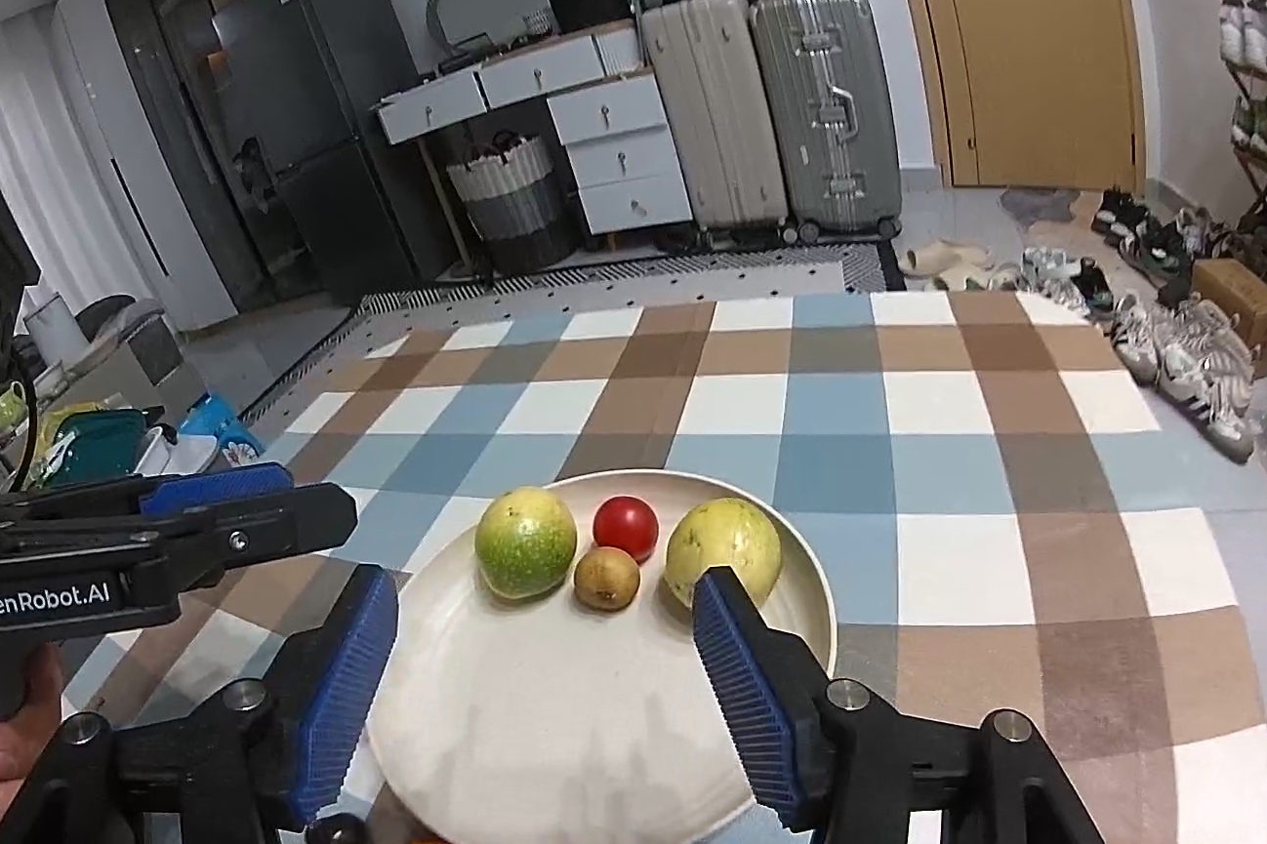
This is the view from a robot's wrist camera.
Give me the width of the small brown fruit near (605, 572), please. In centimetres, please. I'd put it at 2.8 cm.
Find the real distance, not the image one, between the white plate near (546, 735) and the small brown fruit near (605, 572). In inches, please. My estimate is 2.9 in.
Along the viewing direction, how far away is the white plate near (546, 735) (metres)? Depth: 0.221 m.
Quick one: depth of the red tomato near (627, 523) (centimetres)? The red tomato near (627, 523) sits about 26.9 cm away.
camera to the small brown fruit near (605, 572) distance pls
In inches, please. It's 9.9 in away.
